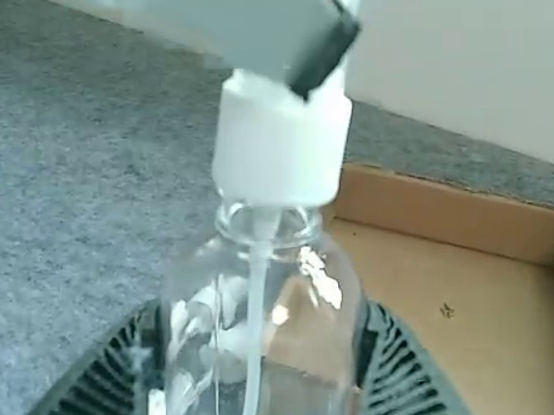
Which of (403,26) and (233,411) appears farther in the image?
(403,26)

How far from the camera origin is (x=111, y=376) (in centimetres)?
9.7

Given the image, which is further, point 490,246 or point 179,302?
point 490,246

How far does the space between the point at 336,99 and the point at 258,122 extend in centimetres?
1.4

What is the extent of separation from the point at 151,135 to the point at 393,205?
0.190 meters

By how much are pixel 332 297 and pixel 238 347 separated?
2.1 centimetres

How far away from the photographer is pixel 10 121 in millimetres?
422

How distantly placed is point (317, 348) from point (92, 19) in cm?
55.7

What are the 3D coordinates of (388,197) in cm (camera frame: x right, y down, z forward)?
(6.8, -0.6, 34.2)

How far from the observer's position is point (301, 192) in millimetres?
101

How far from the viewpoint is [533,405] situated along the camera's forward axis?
261 mm

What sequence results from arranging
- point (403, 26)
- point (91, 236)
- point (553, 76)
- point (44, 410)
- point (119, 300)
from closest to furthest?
point (44, 410) → point (119, 300) → point (91, 236) → point (553, 76) → point (403, 26)

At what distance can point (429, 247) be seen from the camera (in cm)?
34.1

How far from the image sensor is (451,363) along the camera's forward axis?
27.7 cm

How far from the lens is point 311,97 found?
93 millimetres

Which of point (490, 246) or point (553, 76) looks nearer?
point (490, 246)

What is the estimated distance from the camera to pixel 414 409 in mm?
91

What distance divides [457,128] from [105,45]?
0.331 meters

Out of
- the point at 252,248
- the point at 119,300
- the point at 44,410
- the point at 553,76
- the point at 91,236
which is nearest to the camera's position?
the point at 44,410

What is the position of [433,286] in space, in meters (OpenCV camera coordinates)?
(0.088, 0.044, 0.317)

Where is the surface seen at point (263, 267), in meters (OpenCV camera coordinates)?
(-0.002, 0.011, 0.106)

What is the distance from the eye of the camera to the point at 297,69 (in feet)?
0.285

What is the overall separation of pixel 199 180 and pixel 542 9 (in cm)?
26.2
